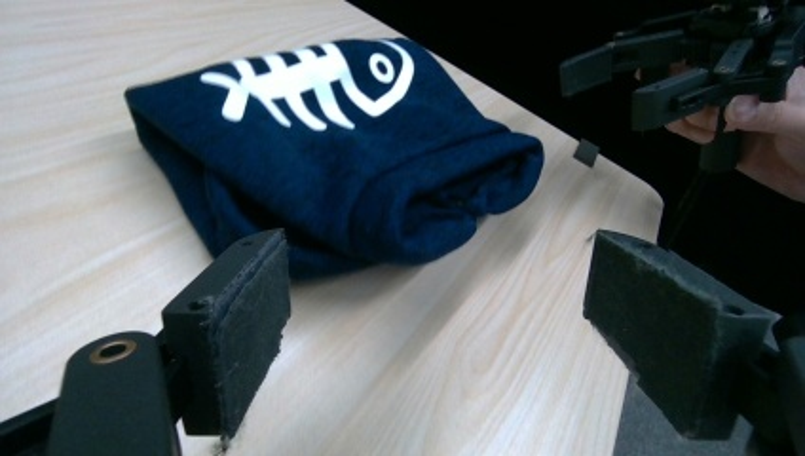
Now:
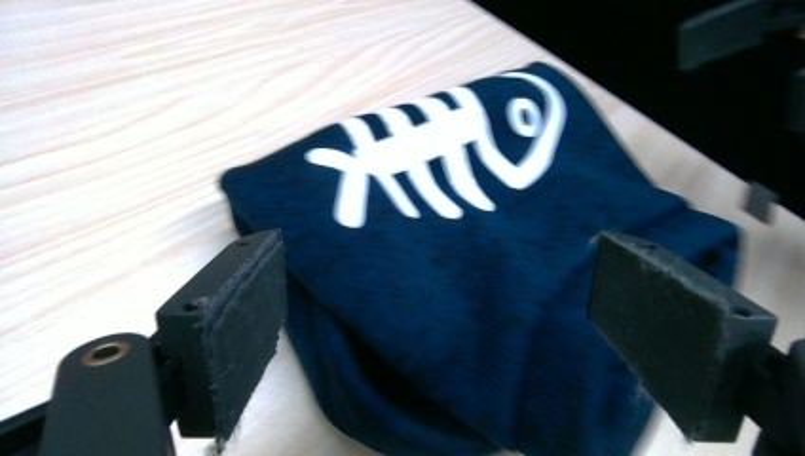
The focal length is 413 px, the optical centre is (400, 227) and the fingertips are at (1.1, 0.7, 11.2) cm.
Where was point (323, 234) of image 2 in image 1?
[210, 121]
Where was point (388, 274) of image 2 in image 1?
[261, 148]
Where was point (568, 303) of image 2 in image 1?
[399, 169]
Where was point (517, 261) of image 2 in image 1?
[367, 150]
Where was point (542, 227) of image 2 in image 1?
[389, 137]
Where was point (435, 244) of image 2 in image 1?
[303, 141]
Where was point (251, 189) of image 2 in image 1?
[152, 93]
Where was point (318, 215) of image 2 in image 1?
[206, 111]
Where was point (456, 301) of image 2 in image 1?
[314, 168]
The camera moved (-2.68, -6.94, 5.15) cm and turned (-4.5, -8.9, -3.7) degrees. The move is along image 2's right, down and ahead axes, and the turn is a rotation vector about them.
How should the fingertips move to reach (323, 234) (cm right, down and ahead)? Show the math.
Same point in image 1: (210, 121)
Lens distortion: small
With the camera's turn undone = (210, 121) rotated by (4.5, 8.9, 3.7) degrees = (287, 83)
Parallax in y = 83 - 234 = -151 px
Pixels from centre = 83 - 227 = -144 px
Depth = (focal length * move down - pixels from centre * move ahead) / parallax = (413 * (-6.94) - (-144) * 5.15) / (-151) = (-2866.22 - (-741.6)) / (-151) = -2124.62 / (-151) = 14.1 cm
Right of the camera = (x - centre x) * depth / focal length = (323 - 400) * 14.1 / 413 = -2.6 cm
Down from the camera = (y - centre y) * depth / focal length = (234 - 227) * 14.1 / 413 = 0.2 cm
Offset = (right, down, depth) - fingertips = (-2.6, 0.2, 14.1) - (1.1, 0.7, 11.2) = (-3.7, -0.5, 2.9) cm
If I closed now, would that point be between the fingertips? no
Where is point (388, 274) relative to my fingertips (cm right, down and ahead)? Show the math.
Same point in image 1: (261, 148)
Lens distortion: small
With the camera's turn undone = (261, 148) rotated by (4.5, 8.9, 3.7) degrees = (334, 111)
Parallax in y = 111 - 274 = -163 px
Pixels from centre = 111 - 227 = -116 px
Depth = (focal length * move down - pixels from centre * move ahead) / parallax = (413 * (-6.94) - (-116) * 5.15) / (-163) = (-2866.22 - (-597.4)) / (-163) = -2268.82 / (-163) = 13.9 cm
Right of the camera = (x - centre x) * depth / focal length = (388 - 400) * 13.9 / 413 = -0.4 cm
Down from the camera = (y - centre y) * depth / focal length = (274 - 227) * 13.9 / 413 = 1.6 cm
Offset = (right, down, depth) - fingertips = (-0.4, 1.6, 13.9) - (1.1, 0.7, 11.2) = (-1.5, 0.9, 2.7) cm
If I closed now, would that point be between the fingertips? no
